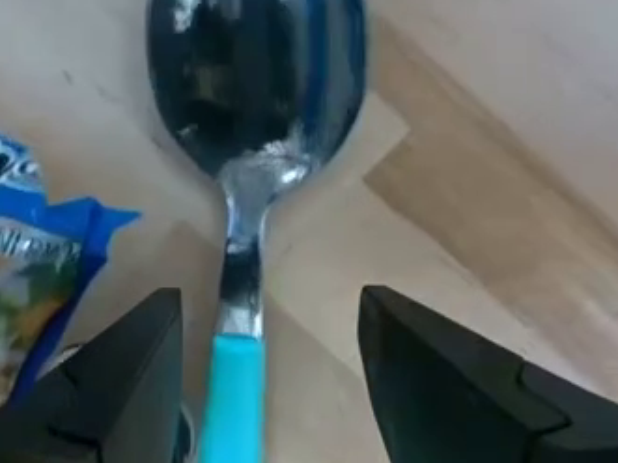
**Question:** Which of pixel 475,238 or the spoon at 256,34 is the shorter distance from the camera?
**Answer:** That's the spoon at 256,34.

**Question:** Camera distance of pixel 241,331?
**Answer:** 11.9 cm, roughly.

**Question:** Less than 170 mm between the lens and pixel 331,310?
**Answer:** Yep.

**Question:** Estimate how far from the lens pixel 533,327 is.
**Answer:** That's 12.4 cm.

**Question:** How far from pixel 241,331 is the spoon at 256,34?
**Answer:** I get 5.6 cm.

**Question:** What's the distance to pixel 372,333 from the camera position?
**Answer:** Close to 10.1 cm.

